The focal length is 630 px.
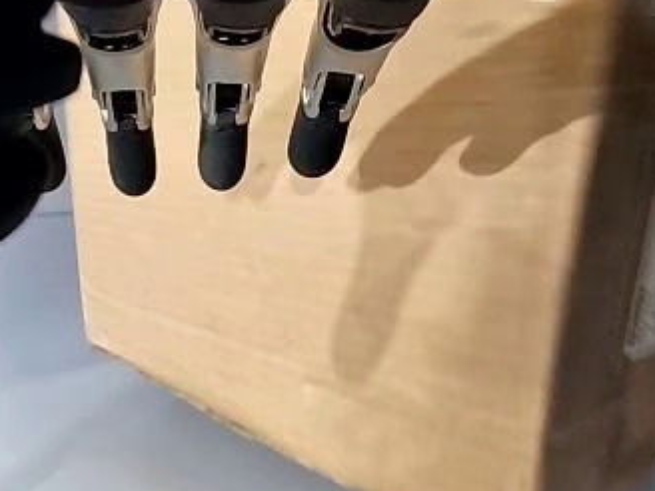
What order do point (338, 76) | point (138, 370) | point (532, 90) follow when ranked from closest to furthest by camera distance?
point (338, 76) → point (532, 90) → point (138, 370)

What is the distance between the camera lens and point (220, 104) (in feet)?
0.478

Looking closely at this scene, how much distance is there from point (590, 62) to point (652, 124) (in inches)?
0.98

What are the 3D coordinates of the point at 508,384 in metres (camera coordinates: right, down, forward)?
(0.047, 0.037, 0.180)

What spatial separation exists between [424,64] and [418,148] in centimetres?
2.2

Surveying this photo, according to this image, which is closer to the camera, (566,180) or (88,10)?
(88,10)

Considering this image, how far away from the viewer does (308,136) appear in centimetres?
15.0

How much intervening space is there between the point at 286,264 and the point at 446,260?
0.194 feet

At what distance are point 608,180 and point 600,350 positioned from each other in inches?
1.88

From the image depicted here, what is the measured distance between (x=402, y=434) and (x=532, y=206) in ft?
0.275

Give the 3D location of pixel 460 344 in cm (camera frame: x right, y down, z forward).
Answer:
(3.6, 2.8, 18.7)

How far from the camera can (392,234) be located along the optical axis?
193 mm

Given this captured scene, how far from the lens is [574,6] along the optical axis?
0.489 feet

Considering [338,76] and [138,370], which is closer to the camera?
[338,76]

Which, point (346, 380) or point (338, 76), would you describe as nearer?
point (338, 76)

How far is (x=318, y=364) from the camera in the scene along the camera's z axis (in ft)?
0.731

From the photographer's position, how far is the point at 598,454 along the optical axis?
0.654ft

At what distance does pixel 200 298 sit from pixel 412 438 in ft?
0.325

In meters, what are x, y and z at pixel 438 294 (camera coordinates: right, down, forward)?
(0.030, 0.014, 0.188)

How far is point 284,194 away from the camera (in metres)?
0.215

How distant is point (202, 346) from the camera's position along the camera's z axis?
259 mm

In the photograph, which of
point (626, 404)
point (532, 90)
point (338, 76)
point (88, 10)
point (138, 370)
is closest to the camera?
point (88, 10)

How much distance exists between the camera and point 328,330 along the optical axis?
0.216 m
